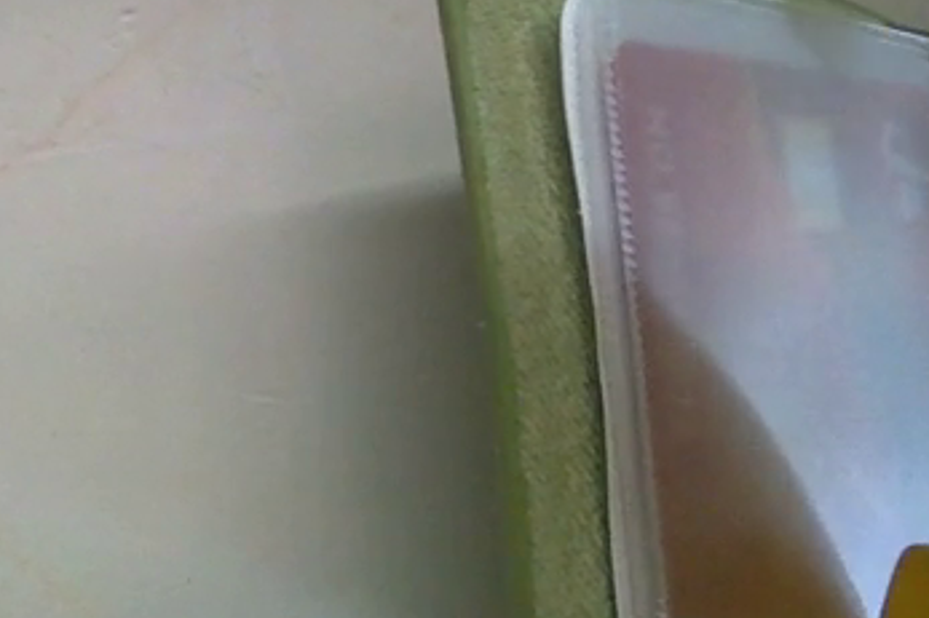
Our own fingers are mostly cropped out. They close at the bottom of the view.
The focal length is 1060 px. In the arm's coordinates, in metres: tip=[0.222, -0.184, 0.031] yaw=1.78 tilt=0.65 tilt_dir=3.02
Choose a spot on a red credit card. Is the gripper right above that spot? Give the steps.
Red credit card: pixel (761, 268)
Where the gripper would land: (308, 570)
Offset right in the image ≈ 0.047 m
Offset up in the image ≈ 0.031 m
Image right, in the arm's axes = (cos(yaw), sin(yaw)) = (cos(1.78), sin(1.78)) = (-0.208, 0.978)
Image up, in the arm's axes = (-sin(yaw), cos(yaw)) = (-0.978, -0.208)
Move = offset right * image right + offset up * image up = 0.047 * (-0.208, 0.978) + 0.031 * (-0.978, -0.208) = (-0.040, 0.040) m
Target = tip + move = (0.222, -0.184) + (-0.040, 0.040) = (0.182, -0.144) m
Distance to move = sqrt((-0.040)^2 + 0.040^2) = 0.057 m
Lined up (within 0.02 m)? 0.057 >= 0.02, so no
